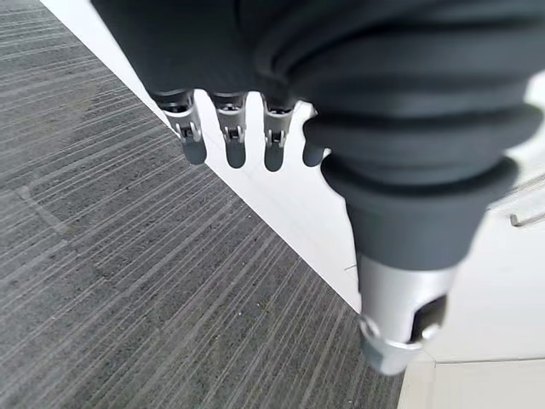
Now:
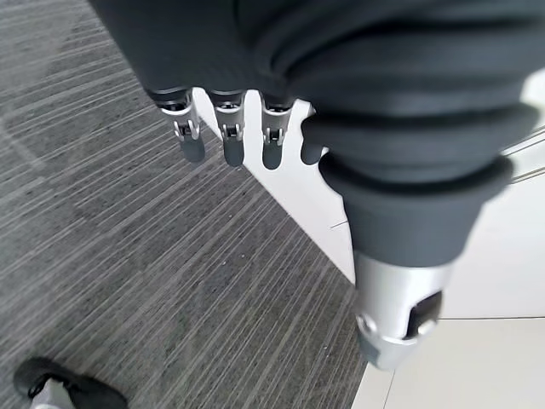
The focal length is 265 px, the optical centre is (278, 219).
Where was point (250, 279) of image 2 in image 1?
[267, 329]
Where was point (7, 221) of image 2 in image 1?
[29, 286]
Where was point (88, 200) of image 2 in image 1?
[107, 260]
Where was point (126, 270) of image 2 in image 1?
[143, 329]
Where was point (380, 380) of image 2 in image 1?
out of view
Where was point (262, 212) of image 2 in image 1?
[274, 257]
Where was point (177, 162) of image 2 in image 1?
[191, 214]
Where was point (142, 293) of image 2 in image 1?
[160, 353]
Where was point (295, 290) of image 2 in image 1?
[313, 339]
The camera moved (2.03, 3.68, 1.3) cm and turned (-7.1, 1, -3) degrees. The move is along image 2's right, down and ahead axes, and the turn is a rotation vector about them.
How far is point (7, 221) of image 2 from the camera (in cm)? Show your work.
Match in image 1: (29, 286)
Lens distortion: small
With the camera's turn undone = (29, 286) rotated by (7.1, -1, 3) degrees = (23, 240)
Disparity in y = 240 - 221 = 19 px
Pixels from centre = 240 - 219 = 21 px
Depth = (focal length · move down - pixels from centre · move ahead) / disparity = (265 · 3.68 - 21 · 1.3) / 19 = (975.2 - 27.3) / 19 = 947.9 / 19 = 49.9 cm
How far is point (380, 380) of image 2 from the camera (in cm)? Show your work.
Match in image 1: out of view, so can't triangulate
Depth ≈ 72.2 cm
